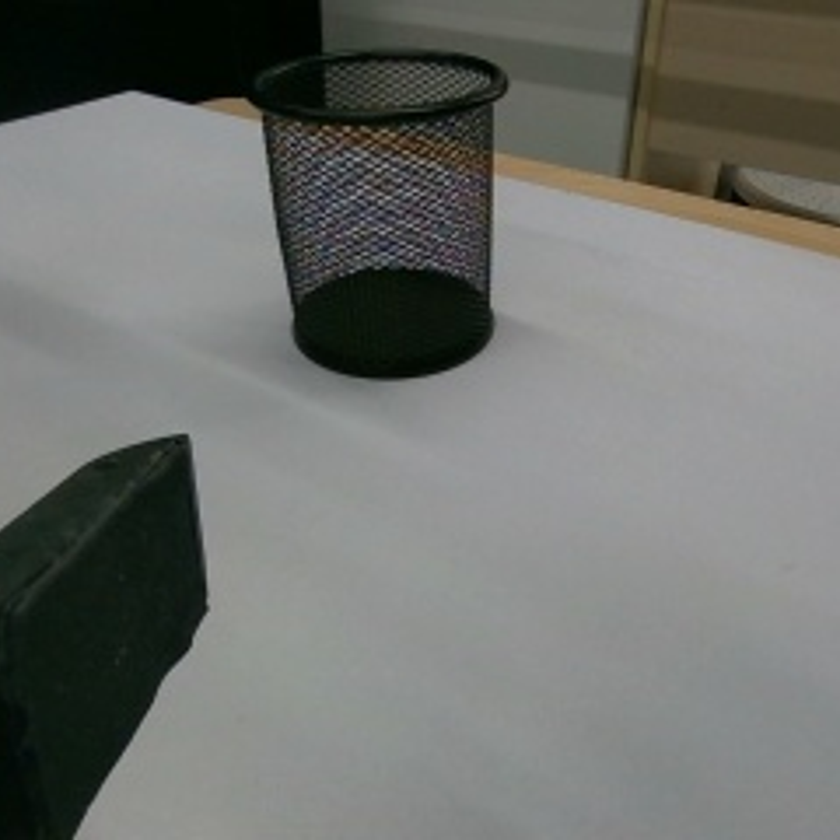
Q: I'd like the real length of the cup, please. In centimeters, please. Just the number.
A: 12.8
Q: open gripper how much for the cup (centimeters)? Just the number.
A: 7.8
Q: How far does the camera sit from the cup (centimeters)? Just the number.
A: 25.7
